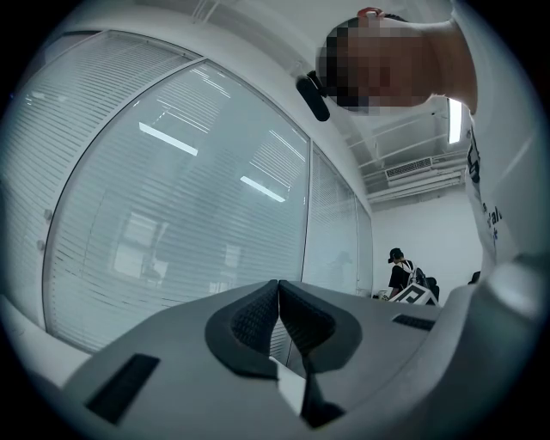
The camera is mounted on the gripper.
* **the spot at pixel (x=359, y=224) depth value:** 1.565 m
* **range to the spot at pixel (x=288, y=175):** 0.737 m
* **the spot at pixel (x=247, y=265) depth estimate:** 0.488 m
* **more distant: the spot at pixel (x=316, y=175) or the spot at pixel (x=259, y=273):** the spot at pixel (x=316, y=175)
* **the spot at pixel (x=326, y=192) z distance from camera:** 1.024 m
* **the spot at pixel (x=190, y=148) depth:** 0.401 m
